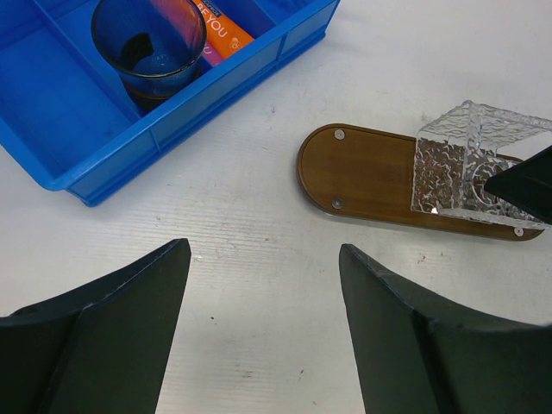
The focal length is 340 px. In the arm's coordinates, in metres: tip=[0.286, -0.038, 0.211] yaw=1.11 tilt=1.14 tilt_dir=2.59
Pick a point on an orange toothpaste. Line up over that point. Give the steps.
Orange toothpaste: pixel (227, 36)
Where the gripper would land: (231, 275)
Gap right in the image ≈ -0.017 m
Gap up in the image ≈ 0.250 m
Image right, in the arm's axes = (cos(yaw), sin(yaw)) = (cos(1.11), sin(1.11)) = (0.445, 0.896)
Image up, in the arm's axes = (-sin(yaw), cos(yaw)) = (-0.896, 0.445)
Move = gap right * image right + gap up * image up = -0.017 * (0.445, 0.896) + 0.250 * (-0.896, 0.445) = (-0.232, 0.096) m
Target = tip + move = (0.286, -0.038) + (-0.232, 0.096) = (0.054, 0.058) m
Length of the move = sqrt((-0.232)^2 + 0.096^2) = 0.251 m
Lined up already (within 0.02 m)? 0.251 >= 0.02, so no
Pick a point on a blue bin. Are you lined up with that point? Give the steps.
Blue bin: pixel (73, 128)
Where the gripper would land: (231, 275)
Gap right in the image ≈ -0.162 m
Gap up in the image ≈ 0.138 m
Image right, in the arm's axes = (cos(yaw), sin(yaw)) = (cos(1.11), sin(1.11)) = (0.445, 0.896)
Image up, in the arm's axes = (-sin(yaw), cos(yaw)) = (-0.896, 0.445)
Move = gap right * image right + gap up * image up = -0.162 * (0.445, 0.896) + 0.138 * (-0.896, 0.445) = (-0.196, -0.084) m
Target = tip + move = (0.286, -0.038) + (-0.196, -0.084) = (0.090, -0.122) m
Length of the move = sqrt((-0.196)^2 + (-0.084)^2) = 0.213 m
Lined up (within 0.02 m)? 0.213 >= 0.02, so no
